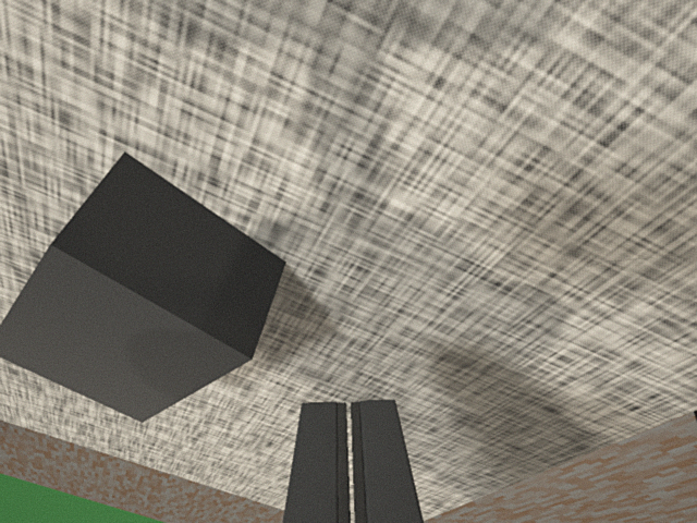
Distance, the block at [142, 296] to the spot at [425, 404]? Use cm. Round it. 11 centimeters
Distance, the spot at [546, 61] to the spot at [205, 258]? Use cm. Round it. 8 centimeters
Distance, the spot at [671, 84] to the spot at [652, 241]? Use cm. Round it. 4 centimeters
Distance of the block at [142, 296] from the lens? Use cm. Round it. 11 centimeters
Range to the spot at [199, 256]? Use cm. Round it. 12 centimeters
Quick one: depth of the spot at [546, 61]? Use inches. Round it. 3 inches
